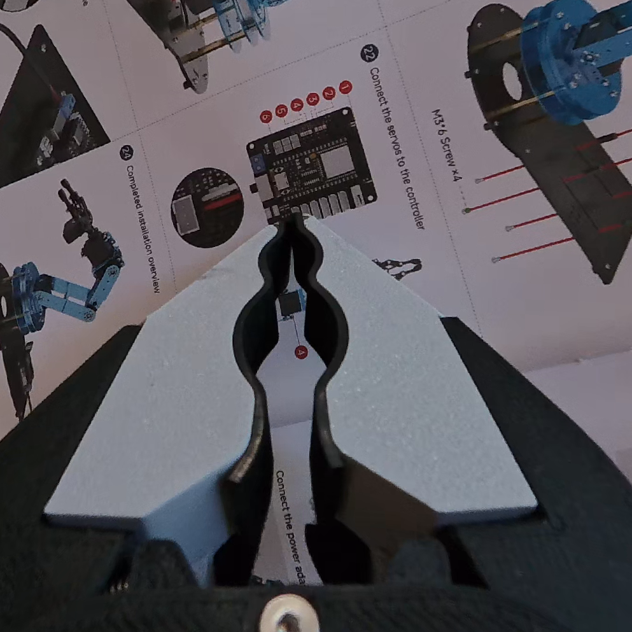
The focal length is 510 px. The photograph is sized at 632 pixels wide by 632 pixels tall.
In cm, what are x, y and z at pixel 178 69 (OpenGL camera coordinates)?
(-4.5, 8.0, -15.5)

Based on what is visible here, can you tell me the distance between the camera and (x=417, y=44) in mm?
139

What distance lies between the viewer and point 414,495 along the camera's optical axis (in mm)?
69

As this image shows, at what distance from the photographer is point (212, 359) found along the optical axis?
88mm

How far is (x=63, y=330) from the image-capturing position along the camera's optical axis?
17.1cm

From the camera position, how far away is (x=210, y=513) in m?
0.071

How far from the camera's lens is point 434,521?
6.7 centimetres

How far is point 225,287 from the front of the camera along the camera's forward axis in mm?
105

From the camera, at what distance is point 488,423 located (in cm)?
7.9

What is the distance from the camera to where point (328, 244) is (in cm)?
11.8
